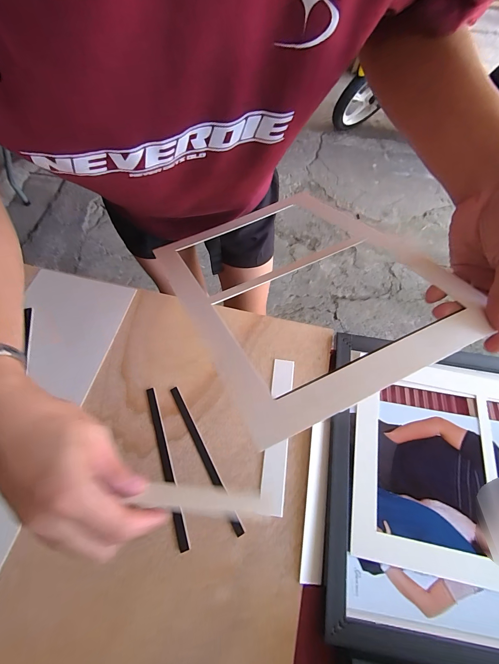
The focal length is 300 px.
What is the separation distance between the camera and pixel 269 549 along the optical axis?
301mm

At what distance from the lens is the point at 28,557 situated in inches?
11.70

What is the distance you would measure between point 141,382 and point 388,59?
43.1 centimetres

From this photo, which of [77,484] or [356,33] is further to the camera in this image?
[356,33]

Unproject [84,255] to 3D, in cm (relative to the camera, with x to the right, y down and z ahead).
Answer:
(-79.0, -36.9, 144.2)

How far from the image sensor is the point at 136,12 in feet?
0.553

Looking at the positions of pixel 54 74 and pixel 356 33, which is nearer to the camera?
pixel 54 74

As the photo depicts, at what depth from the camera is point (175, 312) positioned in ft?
1.381

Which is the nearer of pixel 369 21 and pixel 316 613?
pixel 369 21

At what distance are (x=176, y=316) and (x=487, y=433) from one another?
1.358ft

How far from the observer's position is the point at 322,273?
54.19 inches

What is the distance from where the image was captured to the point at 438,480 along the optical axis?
33.4 centimetres

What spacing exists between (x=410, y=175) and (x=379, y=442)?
1.948 meters

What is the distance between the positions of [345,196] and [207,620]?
184.4cm

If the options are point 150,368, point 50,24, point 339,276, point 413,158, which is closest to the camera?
point 50,24

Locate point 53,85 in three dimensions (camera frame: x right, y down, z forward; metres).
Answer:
(-0.122, -0.154, 0.187)

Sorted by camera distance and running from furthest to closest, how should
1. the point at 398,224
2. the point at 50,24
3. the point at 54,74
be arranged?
1. the point at 398,224
2. the point at 54,74
3. the point at 50,24

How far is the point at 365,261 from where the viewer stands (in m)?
1.446

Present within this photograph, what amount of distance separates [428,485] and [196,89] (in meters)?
0.437

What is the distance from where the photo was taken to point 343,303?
1.315m

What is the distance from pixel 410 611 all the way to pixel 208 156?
18.89 inches

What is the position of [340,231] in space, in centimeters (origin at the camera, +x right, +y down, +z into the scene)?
(45.4, -50.3, 150.2)

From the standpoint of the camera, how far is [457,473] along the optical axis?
0.338m
